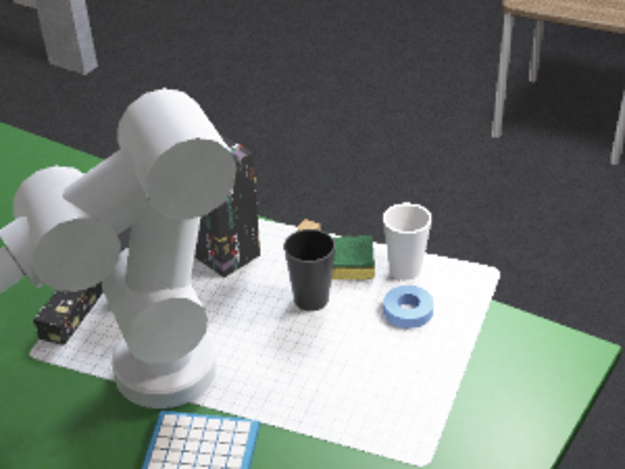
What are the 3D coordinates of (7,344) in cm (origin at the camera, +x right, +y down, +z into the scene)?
(-43.2, 15.6, 139.8)

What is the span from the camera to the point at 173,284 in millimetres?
1212

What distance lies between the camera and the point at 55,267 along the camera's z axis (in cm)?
116.1

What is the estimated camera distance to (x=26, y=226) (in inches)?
45.83

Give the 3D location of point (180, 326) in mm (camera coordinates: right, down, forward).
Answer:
(-163, 113, 1231)

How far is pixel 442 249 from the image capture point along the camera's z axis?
292.9cm

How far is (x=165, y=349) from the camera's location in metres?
1.243

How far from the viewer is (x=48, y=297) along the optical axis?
4.840ft

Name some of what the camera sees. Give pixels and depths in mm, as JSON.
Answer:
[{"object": "cup", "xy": [309, 274], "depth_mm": 1379}]

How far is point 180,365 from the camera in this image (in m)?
1.297

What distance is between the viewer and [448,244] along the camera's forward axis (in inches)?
115.87
